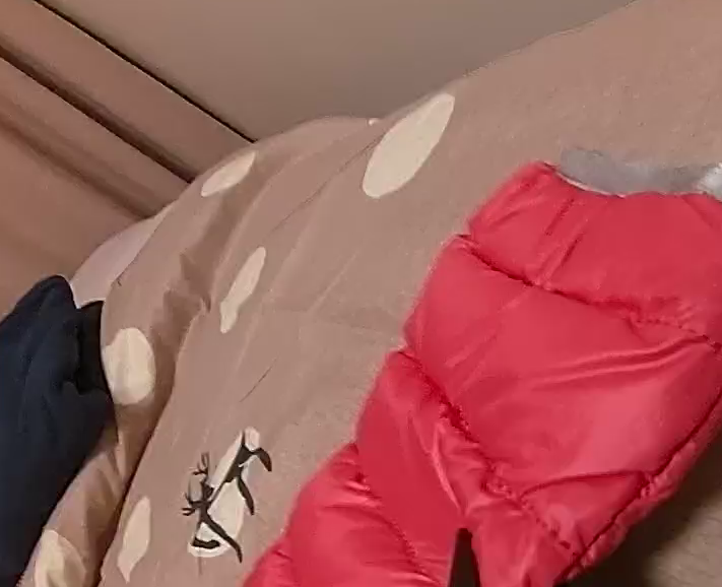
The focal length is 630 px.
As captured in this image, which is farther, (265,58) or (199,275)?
(265,58)

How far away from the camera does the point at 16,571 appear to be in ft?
1.433

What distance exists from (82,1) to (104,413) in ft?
3.126

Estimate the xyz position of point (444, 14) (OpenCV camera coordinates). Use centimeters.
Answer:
(8.7, -35.9, 73.8)

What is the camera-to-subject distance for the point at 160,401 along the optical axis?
48.0cm

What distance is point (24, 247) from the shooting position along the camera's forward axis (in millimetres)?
1105

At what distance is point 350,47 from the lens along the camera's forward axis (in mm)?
885

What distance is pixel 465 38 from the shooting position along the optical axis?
757 millimetres

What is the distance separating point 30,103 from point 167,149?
0.319m

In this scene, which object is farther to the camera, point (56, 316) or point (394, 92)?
point (394, 92)

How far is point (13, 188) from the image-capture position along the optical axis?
1.086 m

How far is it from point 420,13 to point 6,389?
63.7cm

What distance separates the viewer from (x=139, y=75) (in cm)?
117.6

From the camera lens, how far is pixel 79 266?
1166 millimetres

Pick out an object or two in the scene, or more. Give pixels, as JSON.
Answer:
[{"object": "jacket", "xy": [572, 378]}]

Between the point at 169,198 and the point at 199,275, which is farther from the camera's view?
the point at 169,198

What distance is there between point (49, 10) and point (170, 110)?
36.5cm

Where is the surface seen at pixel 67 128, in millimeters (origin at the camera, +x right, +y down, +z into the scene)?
(-605, -344, 1131)
